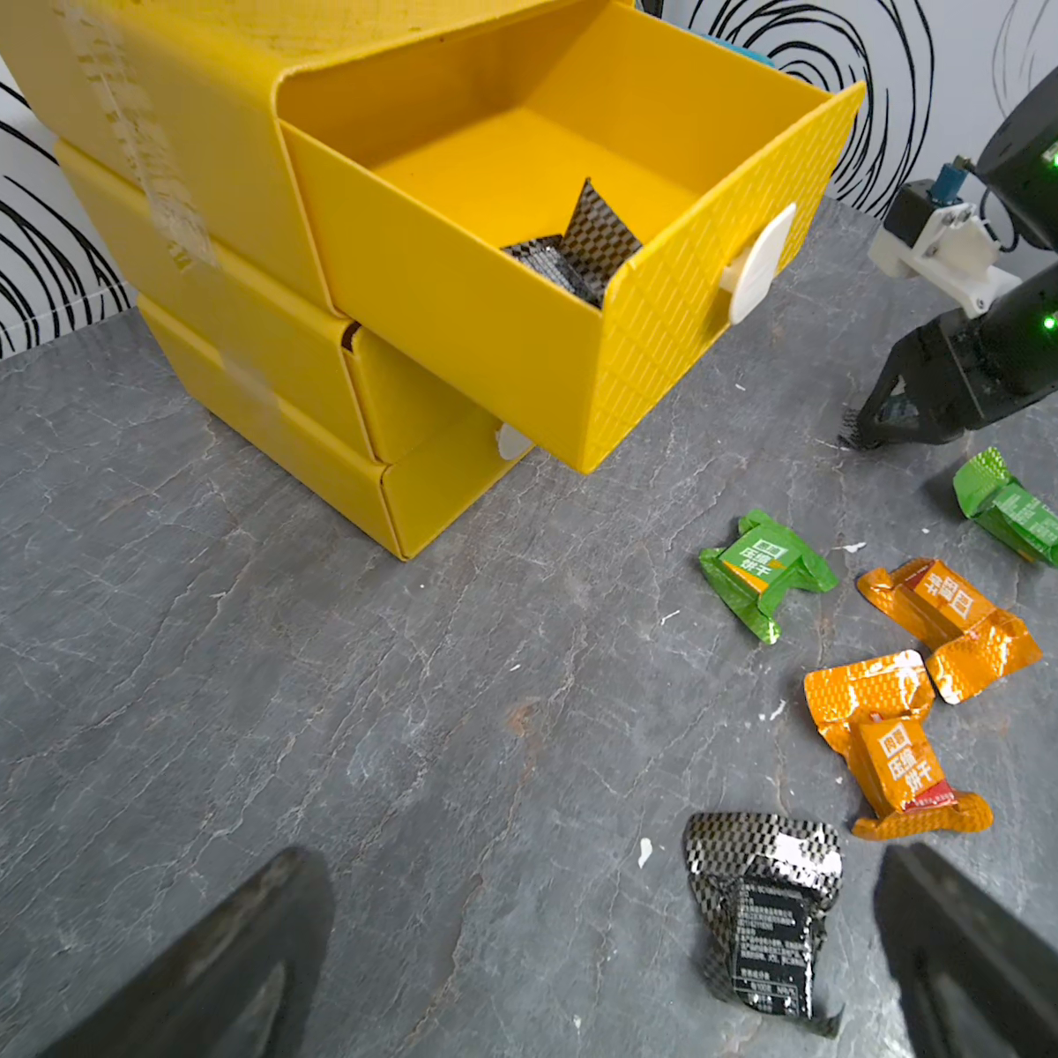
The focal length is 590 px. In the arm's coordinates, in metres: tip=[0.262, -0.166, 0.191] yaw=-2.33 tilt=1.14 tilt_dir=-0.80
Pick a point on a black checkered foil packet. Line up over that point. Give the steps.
Black checkered foil packet: at (761, 861)
Where the gripper would land: (559, 969)
Gap right in the picture ≈ 0.087 m
Gap up in the picture ≈ 0.037 m
Picture right, in the arm's axes = (cos(yaw), sin(yaw)) = (cos(-2.33), sin(-2.33)) = (-0.688, -0.725)
Picture up, in the arm's axes = (-sin(yaw), cos(yaw)) = (0.725, -0.688)
Move = gap right × picture right + gap up × picture up = 0.087 × (-0.688, -0.725) + 0.037 × (0.725, -0.688) = (-0.033, -0.089) m
Goal = tip + move = (0.262, -0.166) + (-0.033, -0.089) = (0.229, -0.255) m
Distance to move = √((-0.033)² + (-0.089)²) = 0.095 m
Already lined up (within 0.02 m)? 0.095 ≥ 0.02, so no
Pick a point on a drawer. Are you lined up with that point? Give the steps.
Drawer: at (502, 112)
Where the gripper would land: (559, 969)
Gap right in the picture ≈ -0.050 m
Gap up in the picture ≈ 0.344 m
Picture right, in the arm's axes = (cos(yaw), sin(yaw)) = (cos(-2.33), sin(-2.33)) = (-0.688, -0.725)
Picture up, in the arm's axes = (-sin(yaw), cos(yaw)) = (0.725, -0.688)
Move = gap right × picture right + gap up × picture up = -0.050 × (-0.688, -0.725) + 0.344 × (0.725, -0.688) = (0.284, -0.200) m
Goal = tip + move = (0.262, -0.166) + (0.284, -0.200) = (0.546, -0.366) m
Distance to move = √(0.284² + (-0.200)²) = 0.347 m
Lined up (within 0.02 m)? 0.347 ≥ 0.02, so no
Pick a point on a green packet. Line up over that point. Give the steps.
Green packet: at (996, 501)
Where the gripper would land: (559, 969)
Gap right in the picture ≈ 0.279 m
Gap up in the picture ≈ 0.240 m
Picture right, in the arm's axes = (cos(yaw), sin(yaw)) = (cos(-2.33), sin(-2.33)) = (-0.688, -0.725)
Picture up, in the arm's axes = (-sin(yaw), cos(yaw)) = (0.725, -0.688)
Move = gap right × picture right + gap up × picture up = 0.279 × (-0.688, -0.725) + 0.240 × (0.725, -0.688) = (-0.018, -0.367) m
Goal = tip + move = (0.262, -0.166) + (-0.018, -0.367) = (0.244, -0.533) m
Distance to move = √((-0.018)² + (-0.367)²) = 0.367 m
Already lined up (within 0.02 m)? 0.367 ≥ 0.02, so no
